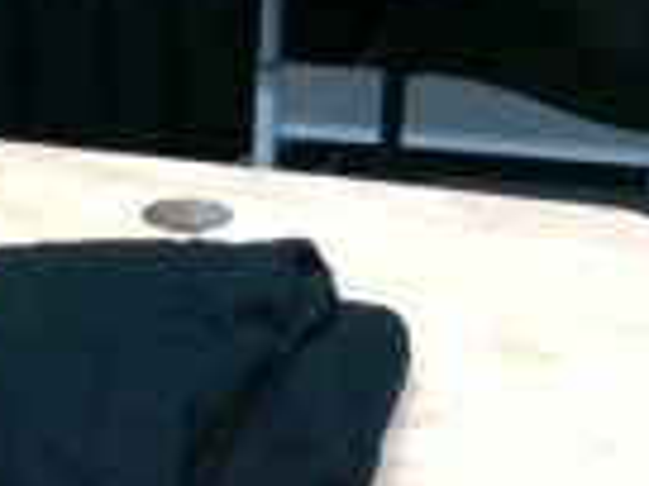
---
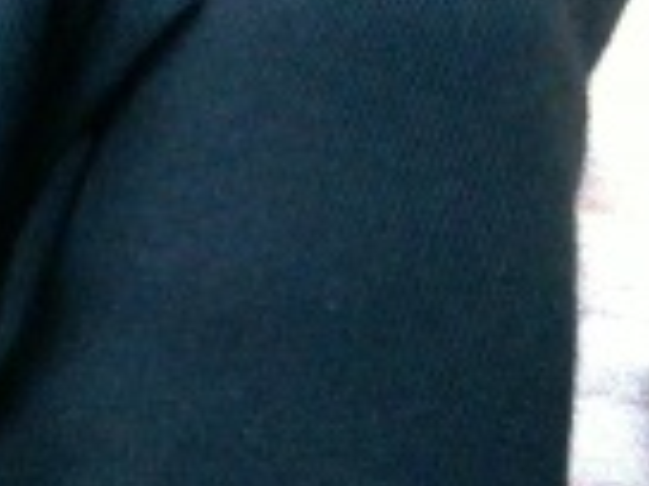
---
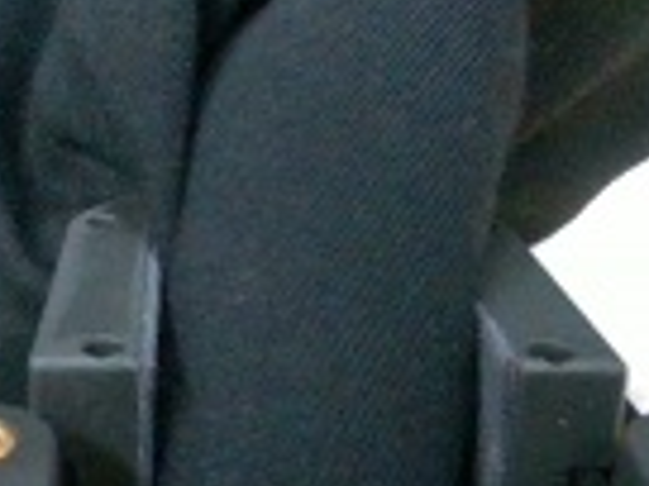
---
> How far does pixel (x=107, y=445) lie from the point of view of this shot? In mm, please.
about 75 mm
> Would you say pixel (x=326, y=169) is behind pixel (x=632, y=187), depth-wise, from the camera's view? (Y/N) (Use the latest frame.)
N
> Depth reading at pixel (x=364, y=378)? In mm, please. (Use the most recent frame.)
about 80 mm
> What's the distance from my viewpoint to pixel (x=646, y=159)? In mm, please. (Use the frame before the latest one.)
about 121 mm
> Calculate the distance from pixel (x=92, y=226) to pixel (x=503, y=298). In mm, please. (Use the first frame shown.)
about 209 mm
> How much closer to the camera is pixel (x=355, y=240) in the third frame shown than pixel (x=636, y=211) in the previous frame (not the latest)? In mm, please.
36 mm
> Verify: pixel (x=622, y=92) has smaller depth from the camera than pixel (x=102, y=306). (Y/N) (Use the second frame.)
N
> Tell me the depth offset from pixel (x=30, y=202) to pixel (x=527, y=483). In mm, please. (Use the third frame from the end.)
about -196 mm
